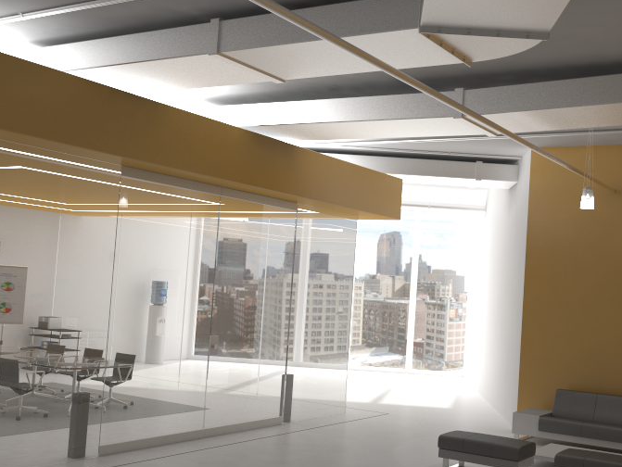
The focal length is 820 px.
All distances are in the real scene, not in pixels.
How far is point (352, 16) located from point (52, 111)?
3.22 meters

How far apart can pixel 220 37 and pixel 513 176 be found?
791cm

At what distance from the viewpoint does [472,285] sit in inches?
791

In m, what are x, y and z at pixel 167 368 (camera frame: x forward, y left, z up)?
(10.20, 1.76, -1.66)

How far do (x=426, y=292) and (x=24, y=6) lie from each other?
14608 mm

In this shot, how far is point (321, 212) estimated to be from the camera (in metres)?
12.9

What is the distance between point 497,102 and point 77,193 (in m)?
4.61

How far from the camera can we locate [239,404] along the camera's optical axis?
11.3 meters

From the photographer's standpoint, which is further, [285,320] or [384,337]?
[384,337]

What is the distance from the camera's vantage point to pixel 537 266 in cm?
1277

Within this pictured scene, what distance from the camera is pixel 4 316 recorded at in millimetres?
8338

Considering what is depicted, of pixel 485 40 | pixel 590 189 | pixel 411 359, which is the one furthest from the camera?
pixel 411 359

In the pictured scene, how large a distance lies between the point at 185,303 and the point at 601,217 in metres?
6.35

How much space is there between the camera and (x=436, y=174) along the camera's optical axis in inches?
561

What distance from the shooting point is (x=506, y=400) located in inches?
543

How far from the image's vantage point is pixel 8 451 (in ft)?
27.6

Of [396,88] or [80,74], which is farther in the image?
[396,88]

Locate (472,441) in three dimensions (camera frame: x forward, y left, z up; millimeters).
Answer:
(9264, -1845, -2383)

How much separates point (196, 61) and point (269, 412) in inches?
228

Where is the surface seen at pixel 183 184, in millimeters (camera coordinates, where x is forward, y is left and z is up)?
(10363, 1581, 602)

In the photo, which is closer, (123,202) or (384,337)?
(123,202)

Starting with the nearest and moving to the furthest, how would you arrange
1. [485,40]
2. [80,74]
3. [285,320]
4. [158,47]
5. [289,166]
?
[485,40] → [158,47] → [80,74] → [289,166] → [285,320]

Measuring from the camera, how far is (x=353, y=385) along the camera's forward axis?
17.5 metres
